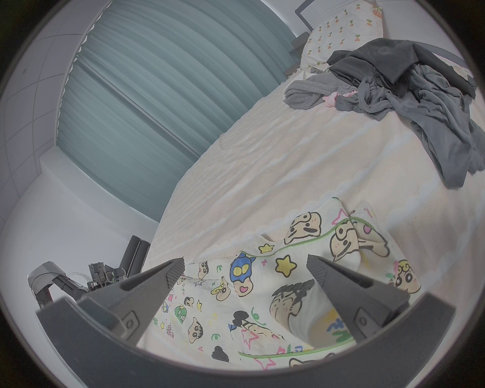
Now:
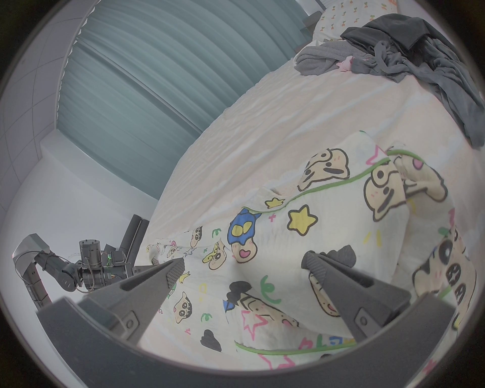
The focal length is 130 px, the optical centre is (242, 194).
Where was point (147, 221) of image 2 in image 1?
[146, 243]
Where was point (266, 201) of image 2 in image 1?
[259, 247]
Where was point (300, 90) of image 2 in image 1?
[288, 128]
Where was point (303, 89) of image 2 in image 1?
[291, 128]
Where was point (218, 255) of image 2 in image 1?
[224, 289]
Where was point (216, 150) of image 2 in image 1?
[214, 183]
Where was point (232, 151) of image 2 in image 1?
[229, 188]
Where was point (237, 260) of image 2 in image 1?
[238, 294]
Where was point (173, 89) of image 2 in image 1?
[170, 115]
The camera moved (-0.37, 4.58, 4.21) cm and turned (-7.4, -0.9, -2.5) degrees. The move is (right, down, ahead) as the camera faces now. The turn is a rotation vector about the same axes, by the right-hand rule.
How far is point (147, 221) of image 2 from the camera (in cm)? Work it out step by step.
In image 1: (146, 243)
Lens distortion: too large to triangulate
Depth ≈ 196.3 cm
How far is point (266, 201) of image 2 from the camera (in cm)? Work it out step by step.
In image 1: (259, 247)
Lens distortion: small
With the camera's turn undone = (259, 247) rotated by (7.4, 0.9, 2.5) degrees = (258, 229)
Parallax in y = 229 − 201 = 28 px
Pixels from centre = 229 − 194 = 35 px
Depth = (focal length × move down − pixels from centre × move ahead) ÷ parallax = (130 × 4.58 − 35 × 4.21) ÷ 28 = (595.4 − 147.35) ÷ 28 = 448.05 ÷ 28 = 16.0 cm
